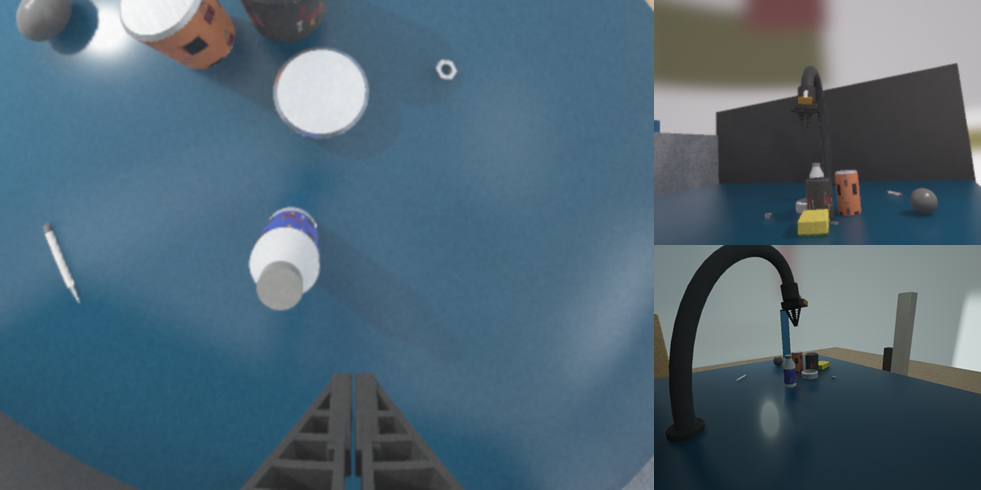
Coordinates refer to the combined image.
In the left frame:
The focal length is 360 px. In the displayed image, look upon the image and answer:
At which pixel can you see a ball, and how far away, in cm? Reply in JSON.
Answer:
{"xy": [44, 12], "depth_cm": 23.0}

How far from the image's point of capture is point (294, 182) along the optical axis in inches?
13.84

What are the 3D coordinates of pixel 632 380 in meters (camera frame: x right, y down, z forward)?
(0.583, 0.254, 0.471)

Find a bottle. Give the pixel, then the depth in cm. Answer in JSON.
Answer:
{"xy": [285, 255], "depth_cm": 24.4}

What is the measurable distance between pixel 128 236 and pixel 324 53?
0.28 m

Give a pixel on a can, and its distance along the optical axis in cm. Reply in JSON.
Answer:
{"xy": [321, 92], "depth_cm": 29.5}

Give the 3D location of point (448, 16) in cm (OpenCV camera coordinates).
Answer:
(12.3, -24.2, 30.5)

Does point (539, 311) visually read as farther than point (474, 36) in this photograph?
Yes

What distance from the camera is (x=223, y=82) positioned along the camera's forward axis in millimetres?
319

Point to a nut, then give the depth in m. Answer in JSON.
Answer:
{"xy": [448, 66], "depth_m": 0.316}

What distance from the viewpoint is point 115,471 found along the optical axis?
471mm

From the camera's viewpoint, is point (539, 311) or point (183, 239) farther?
point (539, 311)

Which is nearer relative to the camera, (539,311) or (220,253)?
(220,253)

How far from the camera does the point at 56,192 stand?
338mm

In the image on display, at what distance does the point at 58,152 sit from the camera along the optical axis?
0.33 m

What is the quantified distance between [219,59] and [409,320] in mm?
350

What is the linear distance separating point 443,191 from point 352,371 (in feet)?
0.78

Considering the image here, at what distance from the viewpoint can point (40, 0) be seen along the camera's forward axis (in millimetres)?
221

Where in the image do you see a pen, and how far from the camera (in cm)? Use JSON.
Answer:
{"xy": [58, 259], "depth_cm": 35.2}

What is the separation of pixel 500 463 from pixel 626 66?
26.31 inches

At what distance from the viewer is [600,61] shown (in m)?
0.32

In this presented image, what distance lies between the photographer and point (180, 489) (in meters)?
0.48
